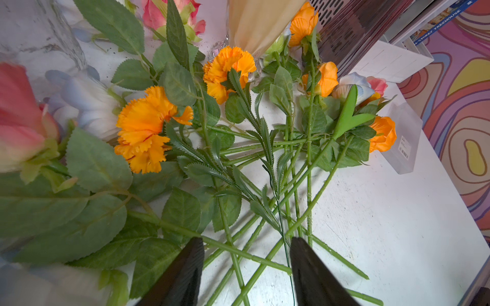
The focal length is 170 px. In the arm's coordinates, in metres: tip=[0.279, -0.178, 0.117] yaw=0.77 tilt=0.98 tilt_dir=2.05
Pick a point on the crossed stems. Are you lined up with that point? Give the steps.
Crossed stems: pixel (238, 254)
Spot straight below the gripper: (213, 244)
Offset right in the image ≈ 0.026 m
Offset up in the image ≈ -0.009 m
Image right, in the arm's axes = (cos(yaw), sin(yaw)) = (cos(0.77), sin(0.77)) = (0.718, 0.696)
Image up, in the arm's axes = (-sin(yaw), cos(yaw)) = (-0.696, 0.718)
Move = offset right × image right + offset up × image up = 0.026 × (0.718, 0.696) + (-0.009) × (-0.696, 0.718) = (0.025, 0.012) m
Target = tip + move = (0.279, -0.178) + (0.025, 0.012) = (0.304, -0.166) m
Distance to move = √(0.025² + 0.012²) = 0.028 m
Lined up (within 0.02 m)? 0.028 ≥ 0.02, so no
